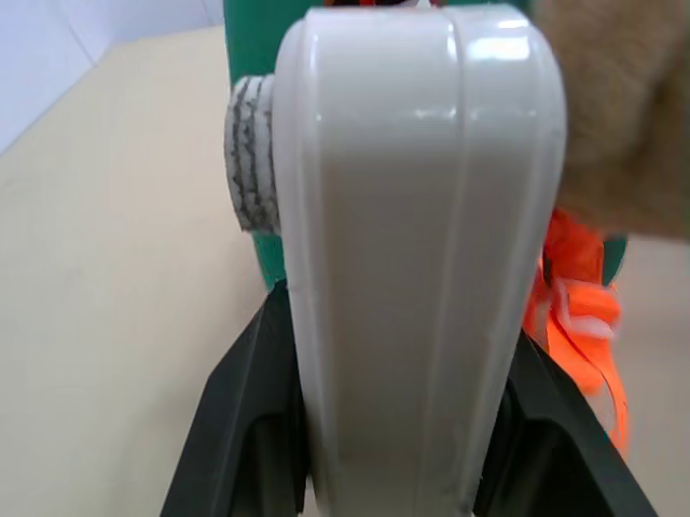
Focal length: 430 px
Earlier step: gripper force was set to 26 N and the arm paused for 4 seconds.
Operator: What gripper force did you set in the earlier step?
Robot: The gripper force was set to 26 N.
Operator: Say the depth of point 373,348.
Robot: approx. 0.055 m
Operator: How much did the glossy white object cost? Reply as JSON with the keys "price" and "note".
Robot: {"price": null, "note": "I can't tell the price from the photo."}
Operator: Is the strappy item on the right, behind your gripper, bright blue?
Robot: No, it is bright orange.
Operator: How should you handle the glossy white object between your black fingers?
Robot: Grip it firmly but gently, since its smooth, shiny surface could slip or get scratched.
